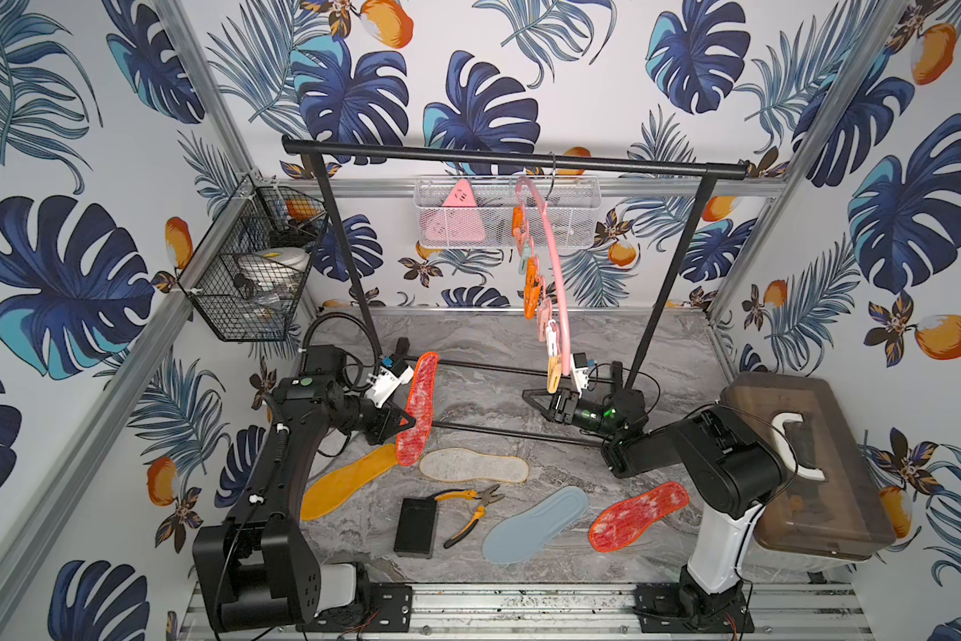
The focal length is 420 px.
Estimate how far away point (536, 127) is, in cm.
86.7
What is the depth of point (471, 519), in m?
0.855
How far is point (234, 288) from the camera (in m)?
0.839
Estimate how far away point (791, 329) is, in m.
0.953
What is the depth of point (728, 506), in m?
0.515
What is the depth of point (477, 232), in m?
0.907
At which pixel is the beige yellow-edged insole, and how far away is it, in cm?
(446, 465), 93.0 cm
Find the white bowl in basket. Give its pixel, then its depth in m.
(277, 269), 0.813 m
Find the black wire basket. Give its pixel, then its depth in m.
(243, 276), 0.857 m
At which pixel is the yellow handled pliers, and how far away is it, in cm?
(488, 495), 88.4 cm
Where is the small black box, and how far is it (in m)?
(414, 537), 0.808 m
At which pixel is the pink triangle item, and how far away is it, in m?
(454, 222), 0.897 m
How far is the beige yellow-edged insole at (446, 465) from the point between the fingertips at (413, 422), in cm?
17.7
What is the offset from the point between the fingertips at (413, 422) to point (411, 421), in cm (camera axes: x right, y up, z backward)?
-0.1, 0.2, 0.8
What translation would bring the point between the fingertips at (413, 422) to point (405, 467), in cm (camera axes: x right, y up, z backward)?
-4.1, -11.9, -12.7
